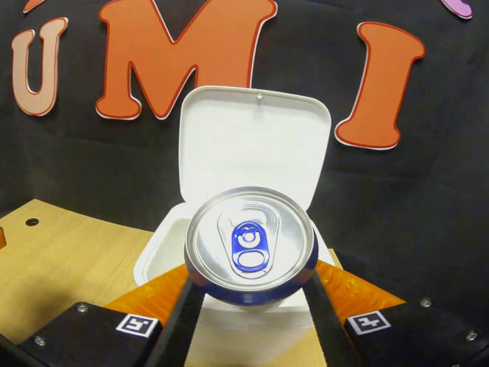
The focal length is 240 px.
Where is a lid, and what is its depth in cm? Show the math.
Pixel: (252, 130)
Edge pixels: (179, 143), (324, 151)
Span in pixels = √((324 − 179)² + (151 − 143)²) = 145 px
Real span ≈ 18.8 cm
Distance = focal length × real span / span in pixels = 240 × 18.8 / 145 = 31.1 cm
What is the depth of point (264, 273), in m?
0.089
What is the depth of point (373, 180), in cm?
49.4
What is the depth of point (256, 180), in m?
0.313
